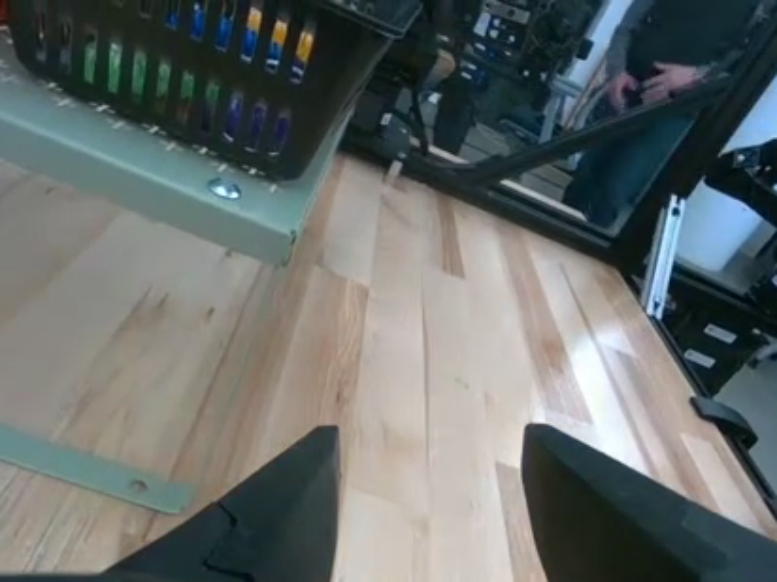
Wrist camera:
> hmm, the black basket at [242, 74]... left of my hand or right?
For the black basket at [242, 74], it's left.
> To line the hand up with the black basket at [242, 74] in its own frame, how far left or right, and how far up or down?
Shift 0.049 m left and 0.068 m up.
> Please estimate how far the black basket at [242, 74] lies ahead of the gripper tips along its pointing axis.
0.086 m.
